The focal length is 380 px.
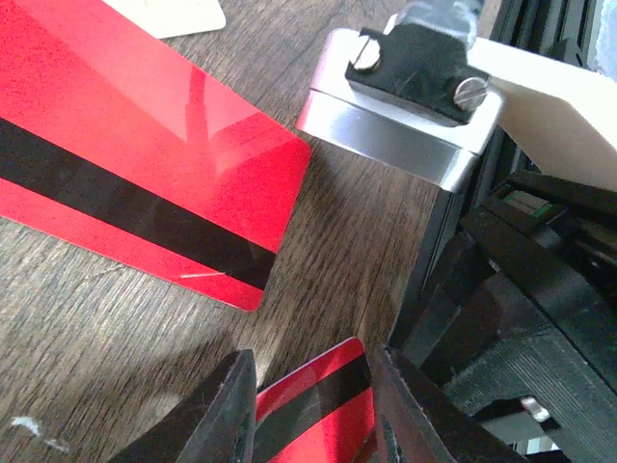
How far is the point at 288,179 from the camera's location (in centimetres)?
11.4

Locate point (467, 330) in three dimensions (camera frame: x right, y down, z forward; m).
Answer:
(0.034, 0.021, 0.083)

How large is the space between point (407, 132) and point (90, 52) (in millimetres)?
73

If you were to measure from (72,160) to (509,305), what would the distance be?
0.312 feet

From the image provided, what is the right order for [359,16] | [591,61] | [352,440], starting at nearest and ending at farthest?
1. [352,440]
2. [359,16]
3. [591,61]

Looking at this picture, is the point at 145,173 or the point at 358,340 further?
the point at 358,340

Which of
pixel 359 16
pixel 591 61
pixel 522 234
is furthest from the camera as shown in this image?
pixel 591 61

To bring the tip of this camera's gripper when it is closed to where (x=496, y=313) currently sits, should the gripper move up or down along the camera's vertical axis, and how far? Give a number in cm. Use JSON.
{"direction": "up", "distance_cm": 1.9}

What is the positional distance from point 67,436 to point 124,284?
32 mm

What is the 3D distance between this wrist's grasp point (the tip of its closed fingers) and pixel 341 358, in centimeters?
2.4

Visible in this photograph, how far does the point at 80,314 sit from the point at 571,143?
0.11 m

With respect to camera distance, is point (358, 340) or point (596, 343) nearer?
point (596, 343)

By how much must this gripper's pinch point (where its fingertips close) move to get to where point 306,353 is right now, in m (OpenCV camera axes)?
(-0.002, 0.000, 0.016)

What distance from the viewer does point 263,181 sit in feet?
0.35

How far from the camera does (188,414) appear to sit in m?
0.06

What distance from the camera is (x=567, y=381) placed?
70 millimetres

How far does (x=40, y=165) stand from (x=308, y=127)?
0.06 metres

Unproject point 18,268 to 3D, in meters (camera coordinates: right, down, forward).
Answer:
(-0.058, 0.007, 0.074)

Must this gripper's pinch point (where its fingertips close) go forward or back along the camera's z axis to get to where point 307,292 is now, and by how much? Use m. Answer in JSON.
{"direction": "forward", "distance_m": 0.019}

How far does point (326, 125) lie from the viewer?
7.8 centimetres

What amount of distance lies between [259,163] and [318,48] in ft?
0.17

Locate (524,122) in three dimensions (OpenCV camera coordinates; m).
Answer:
(0.045, -0.024, 0.080)

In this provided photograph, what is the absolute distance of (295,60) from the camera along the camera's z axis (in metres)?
0.12

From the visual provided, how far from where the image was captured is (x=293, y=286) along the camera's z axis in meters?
0.11

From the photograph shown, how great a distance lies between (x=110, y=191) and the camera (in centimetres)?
8.4

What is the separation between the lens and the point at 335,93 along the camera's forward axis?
75 millimetres

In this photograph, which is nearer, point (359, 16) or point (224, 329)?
point (224, 329)
